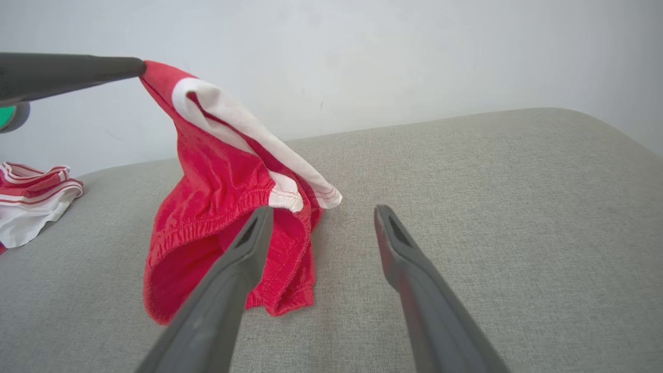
Query: For the point at (85, 351) and the point at (319, 133), which is farther from the camera?
Result: point at (319, 133)
Query: For the point at (458, 198) and the garment at pixel (222, 207), which is farther from the camera?
Result: point at (458, 198)
Query: For the point at (556, 319) and the point at (432, 195), which is farther from the camera?
Result: point at (432, 195)
Query: In this picture, how far from the camera is the point at (104, 340)? Give it in m. Number only.
Result: 0.210
Query: What's the depth to the point at (282, 269)? Give it in m. Number only.
Result: 0.186
Query: Distance of the point at (282, 269) relative to the garment at pixel (222, 207)? Give it in m. Number only.
Result: 0.062
Query: How distant is the point at (458, 198) from the point at (319, 133)? Give it in m. Number only.
Result: 0.399
